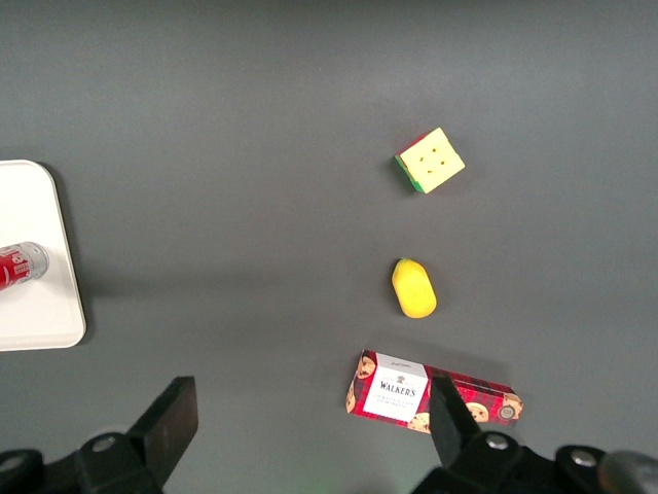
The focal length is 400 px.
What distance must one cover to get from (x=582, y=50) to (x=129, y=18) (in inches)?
22.12

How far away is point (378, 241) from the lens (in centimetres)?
54.2

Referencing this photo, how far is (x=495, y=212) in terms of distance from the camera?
53.3cm

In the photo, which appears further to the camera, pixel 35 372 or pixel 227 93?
pixel 35 372

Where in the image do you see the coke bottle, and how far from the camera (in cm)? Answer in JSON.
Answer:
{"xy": [22, 267], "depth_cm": 50.7}

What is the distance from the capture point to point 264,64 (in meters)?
0.492

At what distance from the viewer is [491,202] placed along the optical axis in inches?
20.86

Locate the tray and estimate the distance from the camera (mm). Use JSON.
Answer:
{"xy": [40, 309], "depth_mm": 565}

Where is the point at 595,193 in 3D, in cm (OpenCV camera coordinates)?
(35.1, -7.2, 52.7)

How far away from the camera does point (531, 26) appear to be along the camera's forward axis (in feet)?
1.582

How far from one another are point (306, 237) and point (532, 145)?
0.319 metres

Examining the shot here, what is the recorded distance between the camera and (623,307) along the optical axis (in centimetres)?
56.3

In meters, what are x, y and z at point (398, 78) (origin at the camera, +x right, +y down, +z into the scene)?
(0.081, -0.212, 0.496)

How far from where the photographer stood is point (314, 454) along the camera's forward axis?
620mm

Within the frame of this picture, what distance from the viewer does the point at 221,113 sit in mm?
506

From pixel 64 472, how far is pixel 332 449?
589 mm

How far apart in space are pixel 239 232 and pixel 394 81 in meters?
0.281

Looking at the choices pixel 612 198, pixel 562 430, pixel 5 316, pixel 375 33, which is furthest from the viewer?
pixel 562 430

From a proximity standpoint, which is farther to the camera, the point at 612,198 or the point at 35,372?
the point at 35,372
